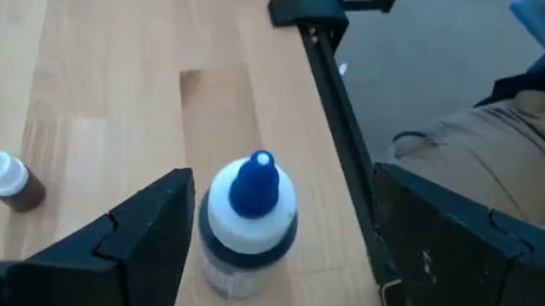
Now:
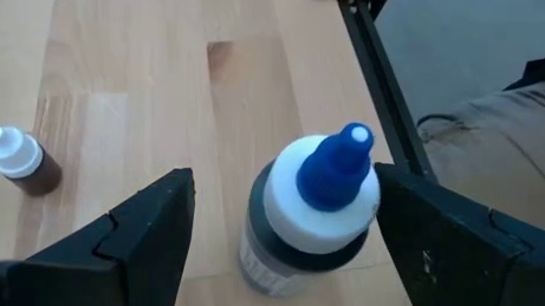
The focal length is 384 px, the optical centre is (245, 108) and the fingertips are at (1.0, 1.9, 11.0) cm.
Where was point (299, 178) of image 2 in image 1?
[229, 194]
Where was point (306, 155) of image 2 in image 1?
[234, 176]
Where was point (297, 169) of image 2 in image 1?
[228, 187]
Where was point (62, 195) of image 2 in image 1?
[44, 211]
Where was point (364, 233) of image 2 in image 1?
[288, 235]
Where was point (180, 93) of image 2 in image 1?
[154, 118]
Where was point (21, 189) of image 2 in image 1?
[8, 206]
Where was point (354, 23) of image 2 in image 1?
[314, 51]
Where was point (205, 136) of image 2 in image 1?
[175, 155]
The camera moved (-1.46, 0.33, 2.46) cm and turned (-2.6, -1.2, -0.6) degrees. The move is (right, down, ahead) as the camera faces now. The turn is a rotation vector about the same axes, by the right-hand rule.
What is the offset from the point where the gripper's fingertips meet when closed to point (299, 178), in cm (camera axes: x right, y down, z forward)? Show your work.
In image 1: (229, 194)
Lens distortion: small
With the camera's turn undone = (229, 194) rotated by (2.6, 1.2, 0.6) degrees = (236, 176)
Shift in x = 236 - 299 = -63 px
Pixels from centre = 236 - 245 = -9 px
Depth = (focal length * move right - pixels from centre * move ahead) / shift = (384 * (-1.46) - (-9) * 2.46) / (-63) = (-560.64 - (-22.14)) / (-63) = -538.5 / (-63) = 8.5 cm
Right of the camera = (x - centre x) * depth / focal length = (299 - 245) * 8.5 / 384 = 1.2 cm
Down from the camera = (y - centre y) * depth / focal length = (178 - 108) * 8.5 / 384 = 1.5 cm
From the fingertips = (right, down, depth) - fingertips = (1.2, 1.5, 8.5) - (1.0, 1.9, 11.0) = (0.2, -0.4, -2.5) cm
Would the fingertips close on that exact spot? maybe
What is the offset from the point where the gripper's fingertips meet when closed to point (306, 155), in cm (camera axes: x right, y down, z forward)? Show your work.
In image 1: (234, 176)
Lens distortion: small
With the camera's turn undone = (234, 176) rotated by (2.6, 1.2, 0.6) degrees = (241, 158)
Shift in x = 241 - 306 = -65 px
Pixels from centre = 241 - 245 = -4 px
Depth = (focal length * move right - pixels from centre * move ahead) / shift = (384 * (-1.46) - (-4) * 2.46) / (-65) = (-560.64 - (-9.84)) / (-65) = -550.8 / (-65) = 8.5 cm
Right of the camera = (x - centre x) * depth / focal length = (306 - 245) * 8.5 / 384 = 1.4 cm
Down from the camera = (y - centre y) * depth / focal length = (155 - 108) * 8.5 / 384 = 1.0 cm
From the fingertips = (right, down, depth) - fingertips = (1.4, 1.0, 8.5) - (1.0, 1.9, 11.0) = (0.4, -0.9, -2.5) cm
Would the fingertips close on that exact spot? maybe
